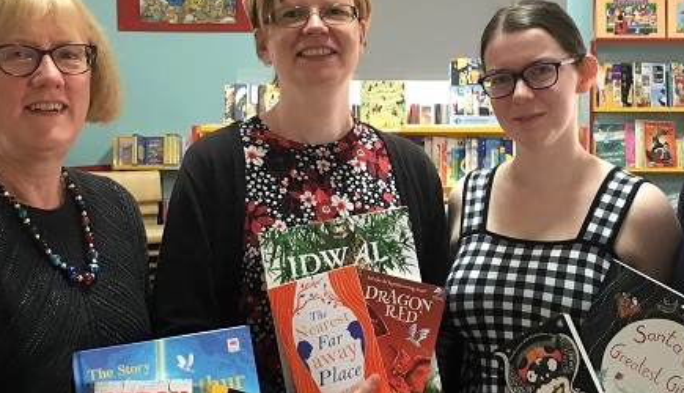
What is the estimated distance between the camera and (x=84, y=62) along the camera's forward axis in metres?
1.78

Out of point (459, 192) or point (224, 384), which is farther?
point (459, 192)

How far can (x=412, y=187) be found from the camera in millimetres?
2138

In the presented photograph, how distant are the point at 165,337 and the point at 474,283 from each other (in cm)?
55

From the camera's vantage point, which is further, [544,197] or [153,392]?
[544,197]

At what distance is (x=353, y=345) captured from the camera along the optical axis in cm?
190

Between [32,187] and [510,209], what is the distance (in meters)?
0.85

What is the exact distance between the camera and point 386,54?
904cm

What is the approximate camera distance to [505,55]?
6.76 ft

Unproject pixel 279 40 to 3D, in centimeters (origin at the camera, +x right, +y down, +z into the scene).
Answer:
(-11, -28, 207)

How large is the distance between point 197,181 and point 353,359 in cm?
43

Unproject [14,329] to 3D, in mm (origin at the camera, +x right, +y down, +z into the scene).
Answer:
(-459, 188, 1633)

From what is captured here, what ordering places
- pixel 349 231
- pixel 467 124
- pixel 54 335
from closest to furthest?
pixel 54 335 → pixel 349 231 → pixel 467 124

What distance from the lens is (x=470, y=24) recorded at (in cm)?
906

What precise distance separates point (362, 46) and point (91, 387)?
843 millimetres

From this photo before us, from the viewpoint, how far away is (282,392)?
1981 millimetres

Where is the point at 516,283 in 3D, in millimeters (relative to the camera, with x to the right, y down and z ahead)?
(309, 155, 1985)

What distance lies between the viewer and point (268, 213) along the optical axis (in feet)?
6.68

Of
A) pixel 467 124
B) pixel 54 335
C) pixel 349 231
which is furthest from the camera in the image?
pixel 467 124

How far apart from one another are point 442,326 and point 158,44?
7782mm

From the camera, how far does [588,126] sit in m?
8.73

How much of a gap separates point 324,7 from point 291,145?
0.26 m

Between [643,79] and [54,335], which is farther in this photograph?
[643,79]
